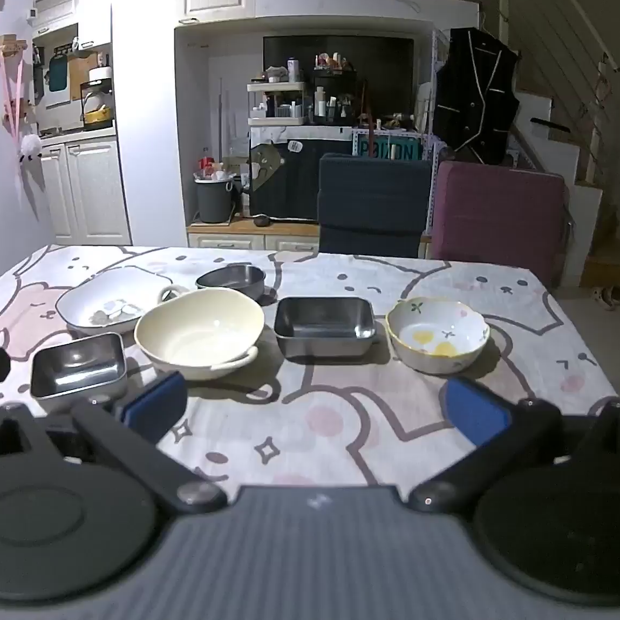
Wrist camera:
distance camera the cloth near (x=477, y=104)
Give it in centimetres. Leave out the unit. 186.1
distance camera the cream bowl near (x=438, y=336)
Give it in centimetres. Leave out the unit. 57.2
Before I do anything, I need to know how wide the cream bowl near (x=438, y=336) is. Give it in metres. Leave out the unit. 0.144
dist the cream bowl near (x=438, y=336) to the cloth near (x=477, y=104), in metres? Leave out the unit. 1.787
